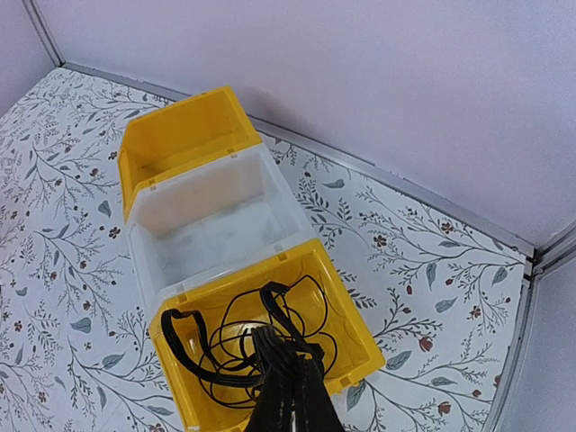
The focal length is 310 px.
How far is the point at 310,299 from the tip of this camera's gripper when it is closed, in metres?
0.215

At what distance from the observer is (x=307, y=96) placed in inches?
14.94

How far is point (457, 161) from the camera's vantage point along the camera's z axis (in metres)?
0.328

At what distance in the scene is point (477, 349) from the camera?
0.269m

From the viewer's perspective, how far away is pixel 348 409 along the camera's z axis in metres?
0.250

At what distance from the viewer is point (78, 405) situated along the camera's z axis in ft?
0.789

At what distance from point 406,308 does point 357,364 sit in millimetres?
109

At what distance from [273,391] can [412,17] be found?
0.985 ft

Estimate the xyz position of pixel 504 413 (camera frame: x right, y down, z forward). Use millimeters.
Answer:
(243, 225, 235)

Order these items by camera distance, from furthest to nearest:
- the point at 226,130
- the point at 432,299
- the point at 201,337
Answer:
the point at 226,130
the point at 432,299
the point at 201,337

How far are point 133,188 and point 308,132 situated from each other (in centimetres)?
25.1

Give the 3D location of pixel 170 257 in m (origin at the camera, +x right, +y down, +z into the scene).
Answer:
(-0.135, 0.050, 0.330)

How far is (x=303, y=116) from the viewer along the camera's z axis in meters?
0.412

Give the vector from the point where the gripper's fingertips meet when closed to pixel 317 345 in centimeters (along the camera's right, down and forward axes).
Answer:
(2.6, 7.4, 18.4)

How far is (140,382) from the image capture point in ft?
0.855

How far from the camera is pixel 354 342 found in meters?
0.226

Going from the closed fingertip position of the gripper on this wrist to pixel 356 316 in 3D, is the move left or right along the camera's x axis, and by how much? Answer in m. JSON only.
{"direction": "right", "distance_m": 0.051}

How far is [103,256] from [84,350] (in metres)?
0.119

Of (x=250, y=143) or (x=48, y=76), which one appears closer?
(x=250, y=143)

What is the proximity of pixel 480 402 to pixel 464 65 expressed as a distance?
1.128ft

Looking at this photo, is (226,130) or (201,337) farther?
(226,130)

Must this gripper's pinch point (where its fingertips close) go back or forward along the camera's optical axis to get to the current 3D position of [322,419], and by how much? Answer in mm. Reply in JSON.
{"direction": "back", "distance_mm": 33}

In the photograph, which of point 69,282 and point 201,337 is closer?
point 201,337

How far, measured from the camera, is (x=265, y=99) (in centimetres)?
42.1

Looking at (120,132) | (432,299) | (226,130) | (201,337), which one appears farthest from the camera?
(120,132)

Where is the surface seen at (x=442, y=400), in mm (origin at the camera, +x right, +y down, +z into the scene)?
(156, 190, 247)

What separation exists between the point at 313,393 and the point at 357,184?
0.331 meters
